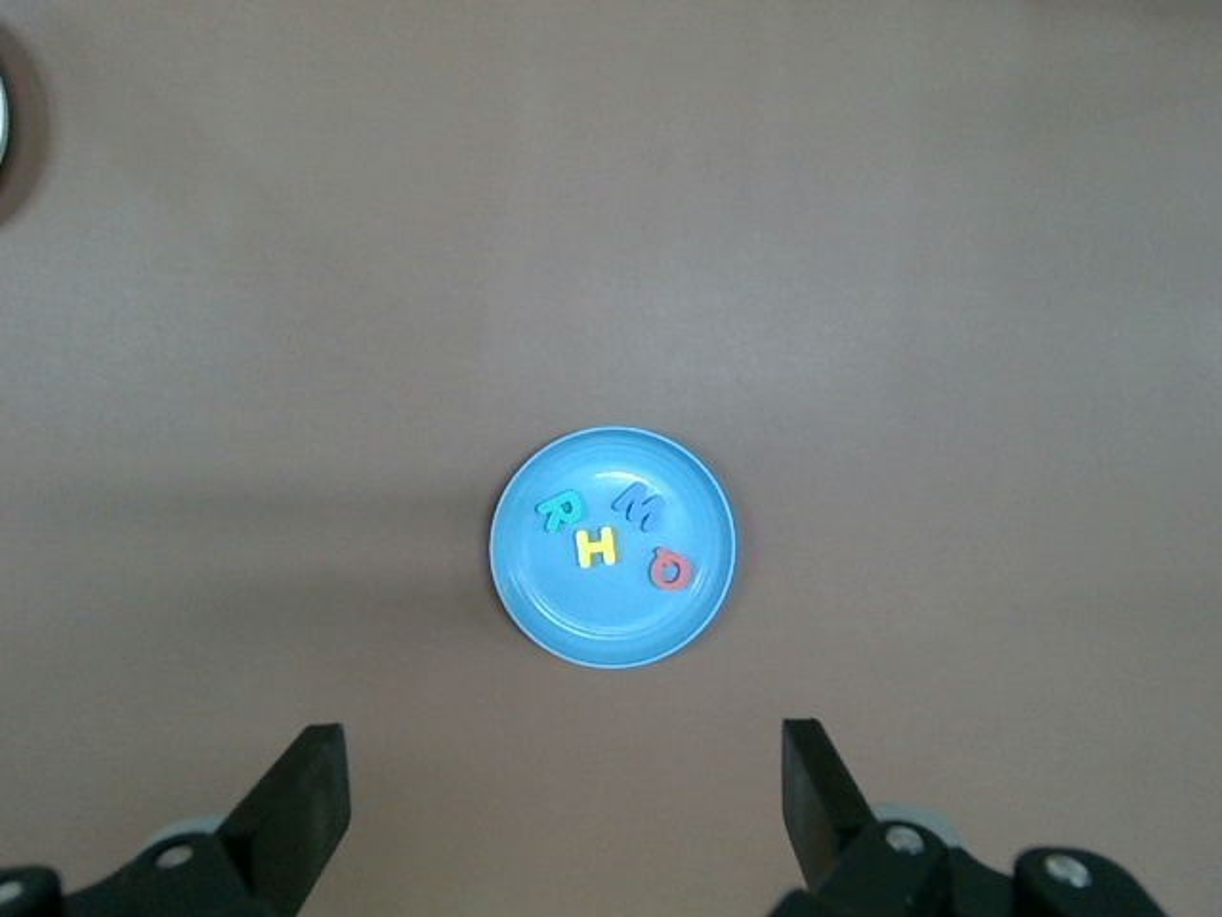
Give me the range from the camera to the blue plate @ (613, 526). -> Approximately 61.5 centimeters
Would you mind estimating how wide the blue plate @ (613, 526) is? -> Approximately 19.7 centimeters
